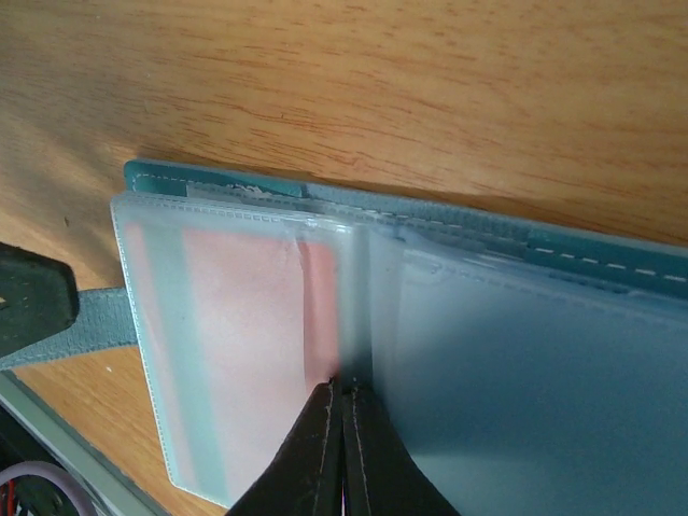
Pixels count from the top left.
Which one is more distant from the lens: point (136, 98) or point (322, 270)?
point (136, 98)

How far does point (293, 121) lie from the point of view of this shot?
~8.2 centimetres

What's the length of the vector from point (293, 121) to point (368, 312)?
~4.0 centimetres

